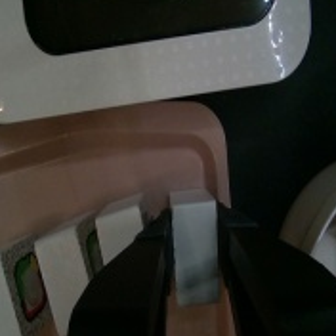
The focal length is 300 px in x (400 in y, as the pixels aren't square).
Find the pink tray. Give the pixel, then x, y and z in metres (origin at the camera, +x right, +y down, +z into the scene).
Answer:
(50, 172), at (-0.070, 0.002, 0.183)

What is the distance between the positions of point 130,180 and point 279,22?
10.2 centimetres

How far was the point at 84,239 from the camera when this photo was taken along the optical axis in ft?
0.491

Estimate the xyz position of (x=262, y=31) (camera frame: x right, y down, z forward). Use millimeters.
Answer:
(45, -49, 144)

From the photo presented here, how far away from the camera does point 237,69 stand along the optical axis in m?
0.145

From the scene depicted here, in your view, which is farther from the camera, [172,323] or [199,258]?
[172,323]

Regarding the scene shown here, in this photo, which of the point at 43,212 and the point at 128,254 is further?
the point at 43,212

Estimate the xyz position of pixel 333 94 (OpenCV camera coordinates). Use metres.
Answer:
(0.098, -0.033, 0.174)

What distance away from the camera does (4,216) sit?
18.4 cm

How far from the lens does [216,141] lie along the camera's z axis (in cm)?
16.8

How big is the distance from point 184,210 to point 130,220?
0.092 feet

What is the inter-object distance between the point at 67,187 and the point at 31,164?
0.079 feet

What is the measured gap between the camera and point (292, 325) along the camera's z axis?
6.8cm

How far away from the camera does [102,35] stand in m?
0.149

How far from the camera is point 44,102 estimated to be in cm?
15.0

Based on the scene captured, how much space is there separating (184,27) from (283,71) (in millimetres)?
50

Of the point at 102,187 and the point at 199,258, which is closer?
the point at 199,258

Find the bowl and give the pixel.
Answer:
[310, 207]

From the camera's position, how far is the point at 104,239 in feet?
0.469
